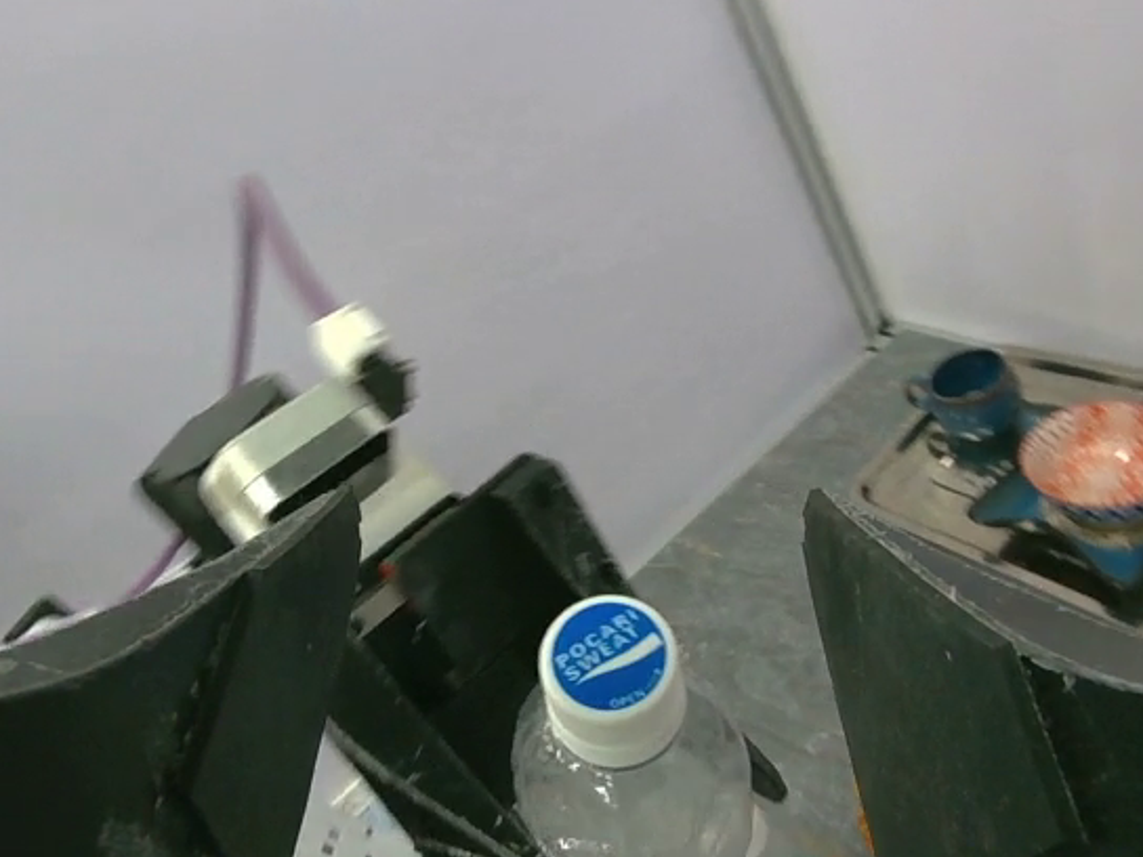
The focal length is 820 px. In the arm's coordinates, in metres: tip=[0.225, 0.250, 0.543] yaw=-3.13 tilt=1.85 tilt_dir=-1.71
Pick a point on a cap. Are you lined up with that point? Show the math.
Cap: at (612, 685)
Spot straight below the gripper: (691, 664)
Error right in the picture ≈ -0.016 m
Error up in the picture ≈ -0.002 m
Picture right, in the arm's axes = (cos(yaw), sin(yaw)) = (cos(-3.13), sin(-3.13)) = (-1.000, -0.012)
Picture up, in the arm's axes = (-sin(yaw), cos(yaw)) = (0.012, -1.000)
Move = error right × picture right + error up × picture up = -0.016 × (-1.000, -0.012) + (-0.002) × (0.012, -1.000) = (0.016, 0.002) m
Target = tip + move = (0.225, 0.250) + (0.016, 0.002) = (0.241, 0.252) m
Length of the move = √(0.016² + 0.002²) = 0.016 m
Lined up (within 0.02 m)? 0.016 < 0.02, so yes
